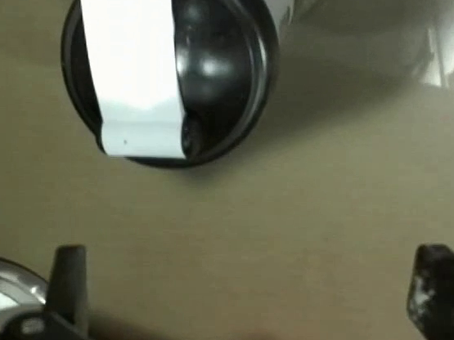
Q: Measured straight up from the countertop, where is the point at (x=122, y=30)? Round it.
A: 0.14 m
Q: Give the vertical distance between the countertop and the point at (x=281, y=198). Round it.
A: 0.00 m
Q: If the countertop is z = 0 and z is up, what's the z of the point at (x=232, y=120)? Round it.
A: 0.13 m
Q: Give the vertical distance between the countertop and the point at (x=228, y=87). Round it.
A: 0.13 m
